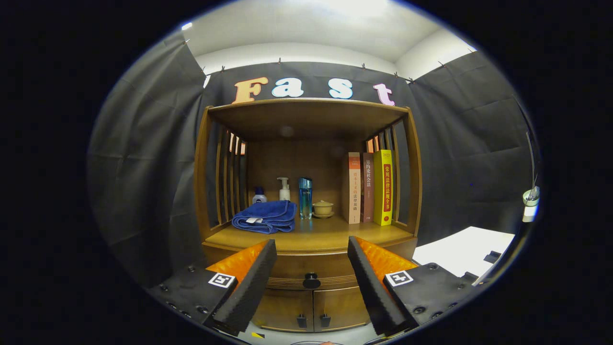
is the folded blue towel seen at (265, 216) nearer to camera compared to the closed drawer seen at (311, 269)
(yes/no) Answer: No
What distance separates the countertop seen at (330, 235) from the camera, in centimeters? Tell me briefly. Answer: In this image, the depth of the countertop seen at (330, 235) is roughly 40 cm.
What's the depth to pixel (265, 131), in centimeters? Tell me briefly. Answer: Pixel (265, 131) has a depth from the camera of 54 cm.
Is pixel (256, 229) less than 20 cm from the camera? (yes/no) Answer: No
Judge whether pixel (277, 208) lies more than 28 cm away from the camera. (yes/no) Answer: Yes
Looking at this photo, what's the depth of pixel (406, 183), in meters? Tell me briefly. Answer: The estimated depth of pixel (406, 183) from the camera is 0.90 m.
